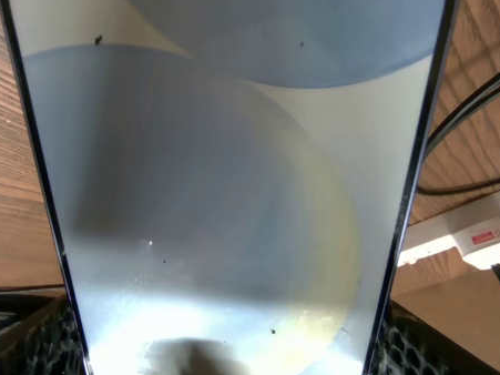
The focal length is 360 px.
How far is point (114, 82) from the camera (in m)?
0.06
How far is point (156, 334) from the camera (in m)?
0.08
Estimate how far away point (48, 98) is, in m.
0.06
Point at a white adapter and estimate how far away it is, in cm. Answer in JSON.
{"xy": [475, 226], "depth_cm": 34.1}
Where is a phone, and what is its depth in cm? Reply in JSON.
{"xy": [228, 103], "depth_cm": 6.3}
